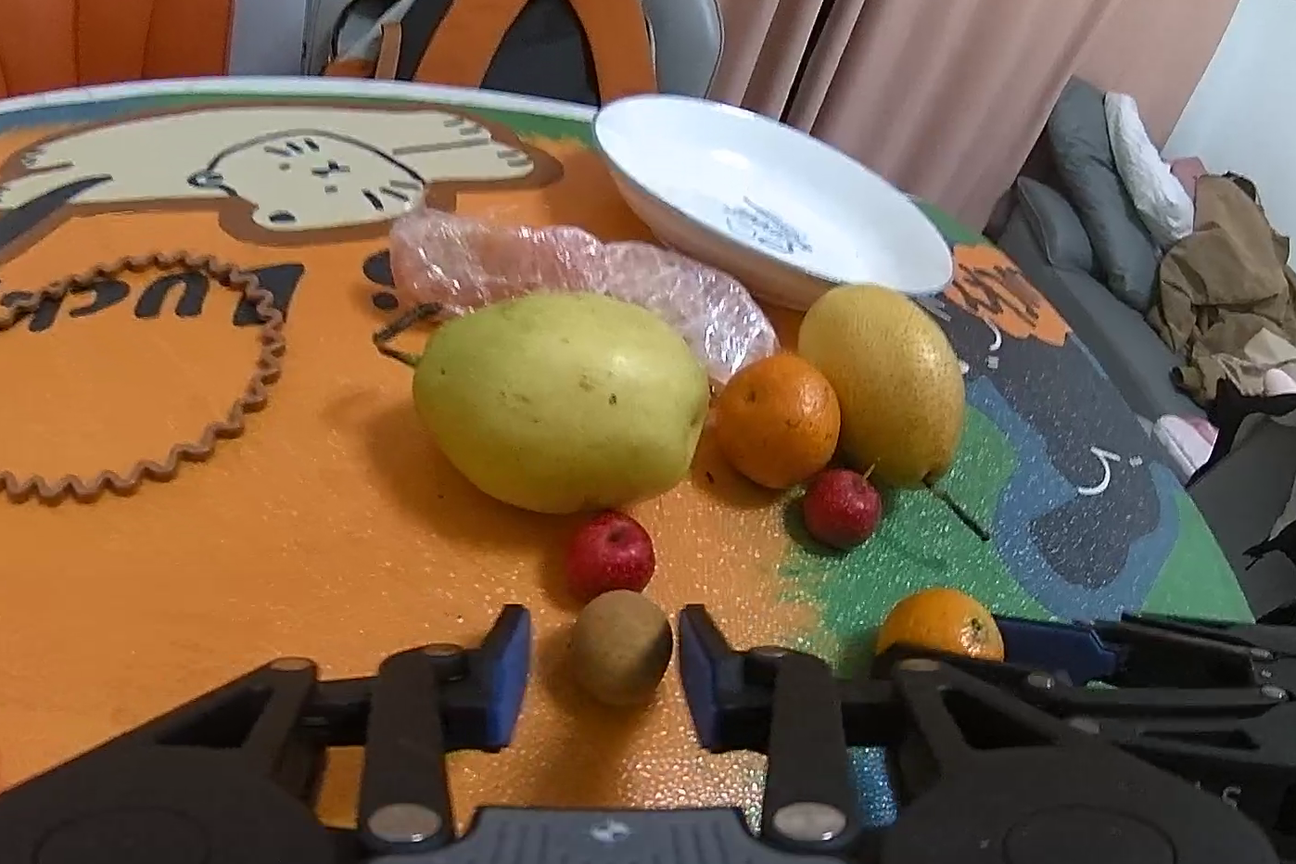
closest to lens, the white plate at 751,196 or the small round brown fruit at 622,631	The small round brown fruit.
gripper opening for the small round brown fruit at 622,631	1 in.
